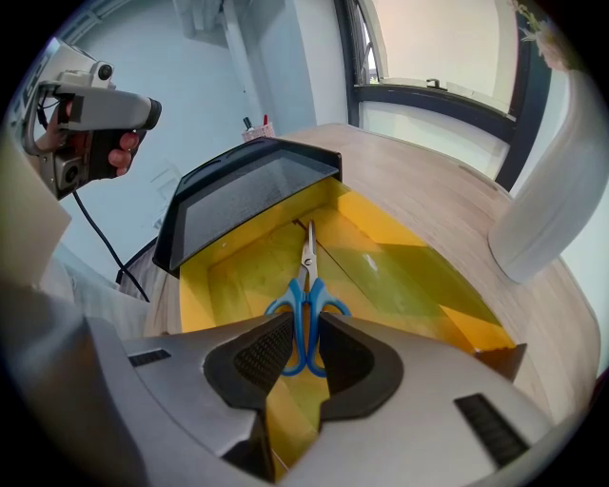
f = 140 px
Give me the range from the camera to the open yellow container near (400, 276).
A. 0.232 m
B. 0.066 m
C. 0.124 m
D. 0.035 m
C
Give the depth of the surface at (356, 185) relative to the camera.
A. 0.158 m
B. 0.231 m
B
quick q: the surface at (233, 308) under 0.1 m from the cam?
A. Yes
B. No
B
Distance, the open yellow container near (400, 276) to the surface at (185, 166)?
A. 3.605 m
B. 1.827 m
B
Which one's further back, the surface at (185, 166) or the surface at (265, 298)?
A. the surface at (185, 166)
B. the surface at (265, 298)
A
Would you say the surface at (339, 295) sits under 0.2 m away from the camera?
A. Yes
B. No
A
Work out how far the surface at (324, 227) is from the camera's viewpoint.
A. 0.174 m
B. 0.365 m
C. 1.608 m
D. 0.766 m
A
